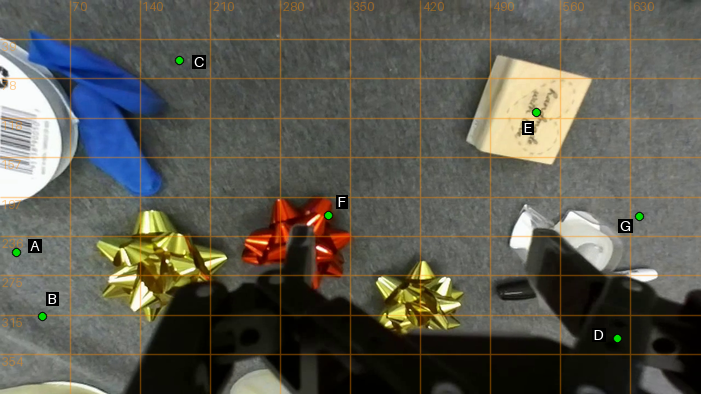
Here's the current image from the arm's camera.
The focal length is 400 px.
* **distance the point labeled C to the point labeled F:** 116 mm.
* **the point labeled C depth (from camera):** 204 mm.
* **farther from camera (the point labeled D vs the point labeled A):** The point labeled A.
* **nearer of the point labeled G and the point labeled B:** The point labeled B.
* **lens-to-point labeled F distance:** 246 mm.
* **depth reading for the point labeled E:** 223 mm.
